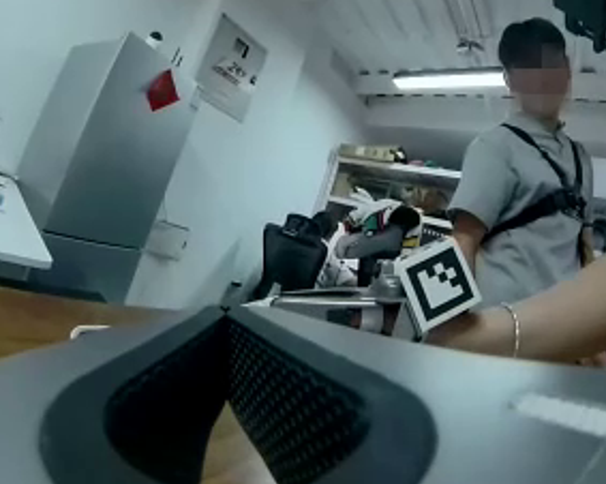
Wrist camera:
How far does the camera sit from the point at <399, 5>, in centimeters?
Roughly 220.4 centimeters
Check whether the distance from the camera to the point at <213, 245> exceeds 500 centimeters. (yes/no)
No
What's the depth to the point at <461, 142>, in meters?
Roughly 3.537 meters
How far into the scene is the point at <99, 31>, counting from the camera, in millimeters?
Roughly 1245 millimeters
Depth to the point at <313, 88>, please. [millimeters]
Roughly 2796 millimeters
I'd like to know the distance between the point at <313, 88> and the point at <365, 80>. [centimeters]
Roughly 102.2 centimeters
